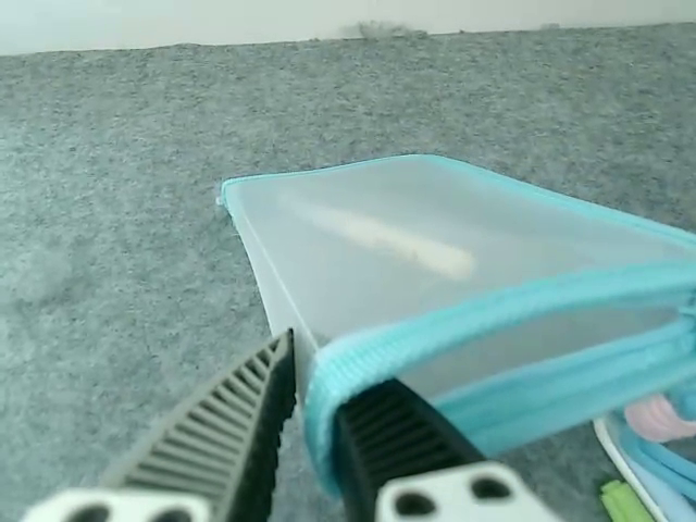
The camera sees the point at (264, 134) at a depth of 11.6 inches.
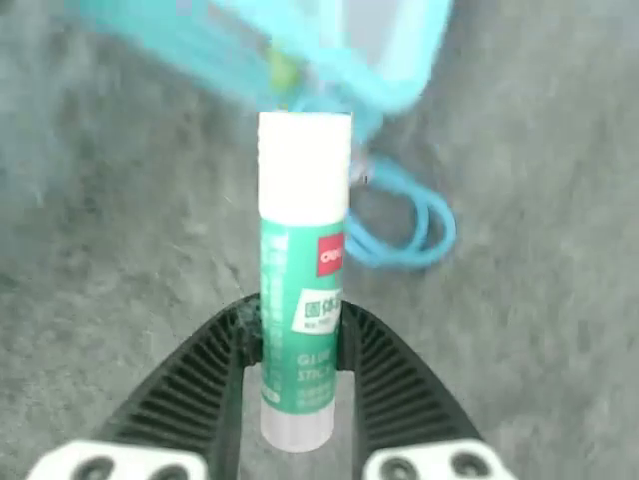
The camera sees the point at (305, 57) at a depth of 8.4 inches.
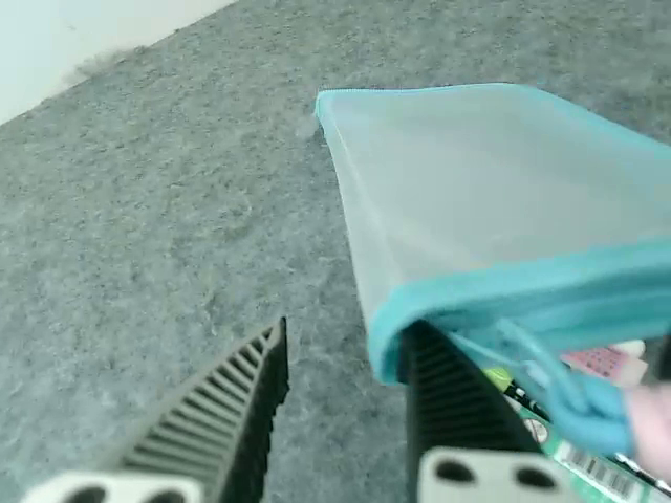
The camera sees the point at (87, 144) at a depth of 12.4 inches.
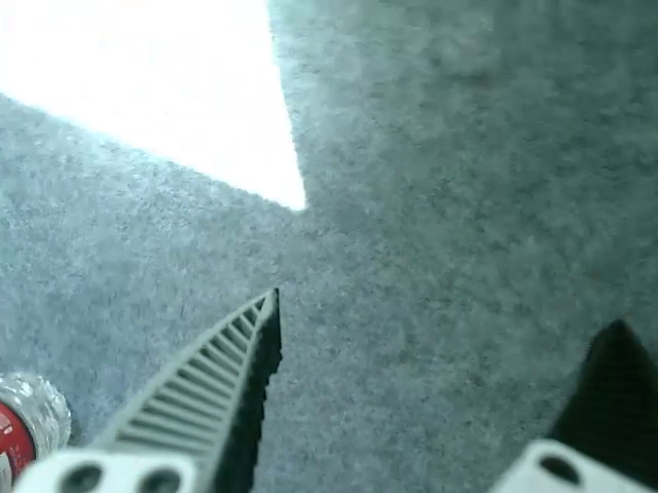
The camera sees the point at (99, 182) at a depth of 9.8 inches.
